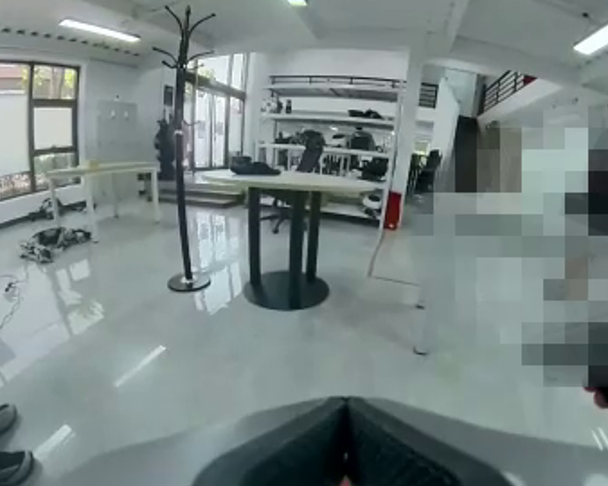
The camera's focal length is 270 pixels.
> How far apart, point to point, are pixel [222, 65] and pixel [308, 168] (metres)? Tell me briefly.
Roughly 4.31 metres in a straight line.
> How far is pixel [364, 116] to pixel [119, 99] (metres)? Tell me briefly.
Close to 4.08 metres.
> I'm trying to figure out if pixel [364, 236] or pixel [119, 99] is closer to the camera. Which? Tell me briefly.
Should be pixel [364, 236].
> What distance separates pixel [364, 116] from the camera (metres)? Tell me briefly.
Roughly 3.20 metres from the viewpoint.
